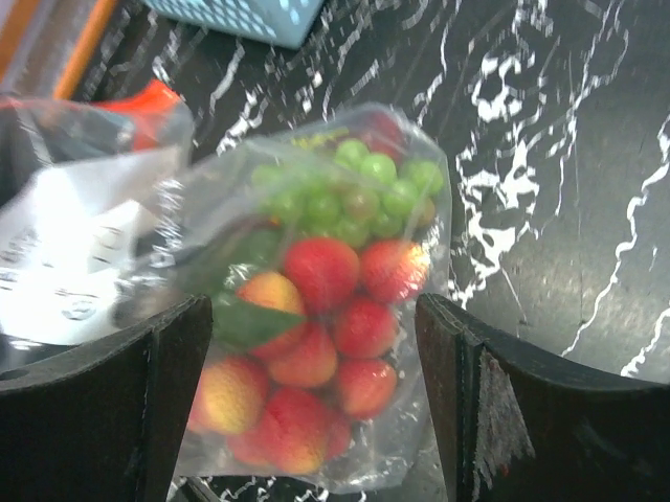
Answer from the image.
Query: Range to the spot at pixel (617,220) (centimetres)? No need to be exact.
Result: 21cm
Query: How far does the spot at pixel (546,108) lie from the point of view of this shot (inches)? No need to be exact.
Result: 9in
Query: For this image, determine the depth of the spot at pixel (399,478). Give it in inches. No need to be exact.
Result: 9in
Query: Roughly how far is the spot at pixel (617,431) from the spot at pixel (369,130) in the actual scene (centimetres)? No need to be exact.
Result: 25cm
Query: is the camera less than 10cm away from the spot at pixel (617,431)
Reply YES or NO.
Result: YES
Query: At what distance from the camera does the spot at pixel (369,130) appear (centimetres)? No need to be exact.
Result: 28cm
